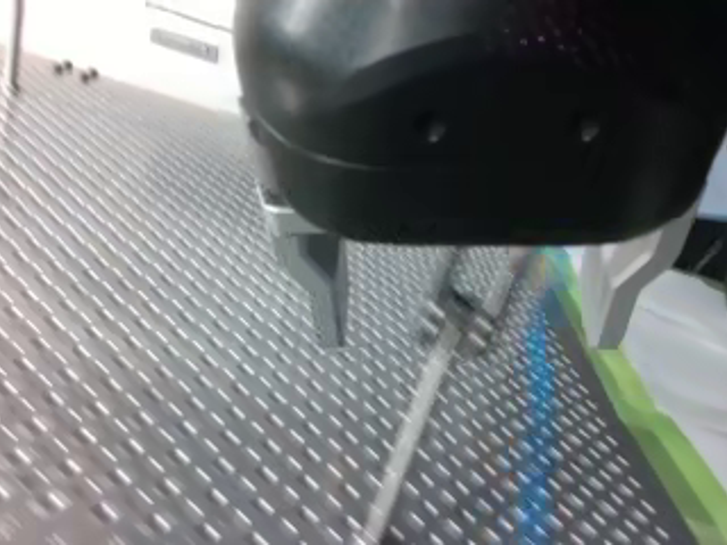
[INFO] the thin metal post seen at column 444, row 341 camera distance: 10 in
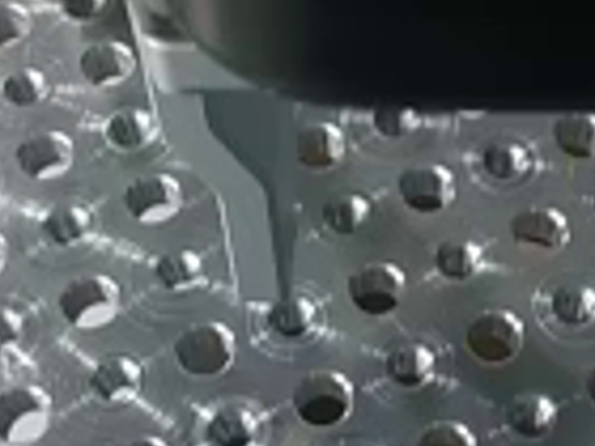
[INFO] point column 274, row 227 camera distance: 7 in
